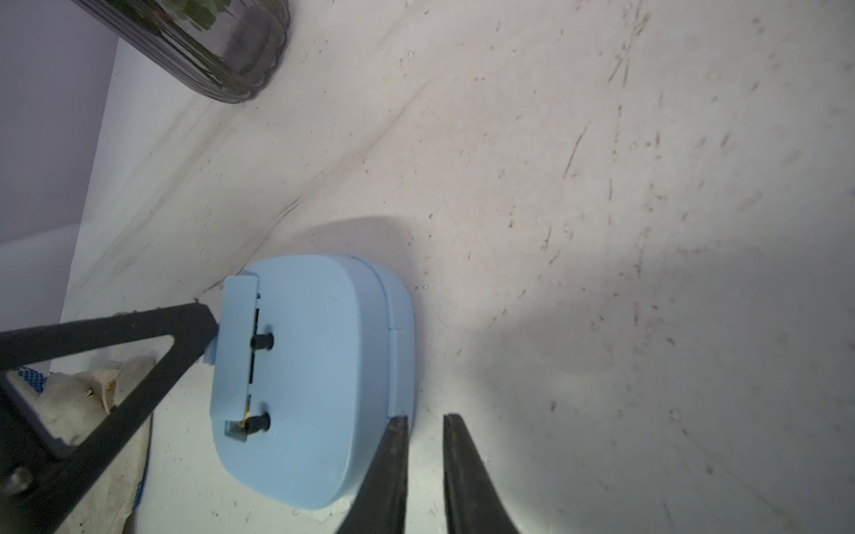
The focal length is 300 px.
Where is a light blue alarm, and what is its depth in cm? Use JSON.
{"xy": [310, 353], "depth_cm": 11.4}
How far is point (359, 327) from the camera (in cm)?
10.5
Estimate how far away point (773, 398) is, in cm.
8.2
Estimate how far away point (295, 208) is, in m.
0.189
